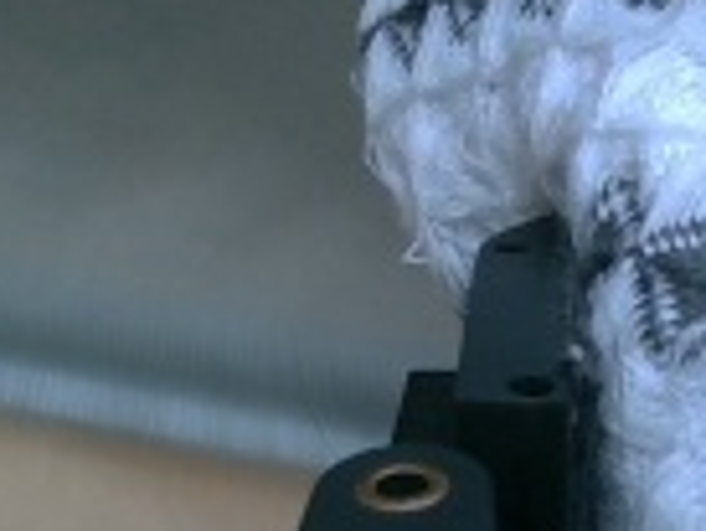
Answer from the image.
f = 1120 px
> Find the distance between the spot at (x=126, y=368) and the camera.
Options: 45.1 cm | 89.3 cm | 22.8 cm
22.8 cm
> How far does the camera sit from the spot at (x=481, y=115)?
Options: 21.9 cm | 5.5 cm | 10.9 cm | 43.7 cm
10.9 cm
> Which has the lower depth value, the spot at (x=188, y=219) or the spot at (x=543, y=404)?
Options: the spot at (x=543, y=404) | the spot at (x=188, y=219)
the spot at (x=543, y=404)
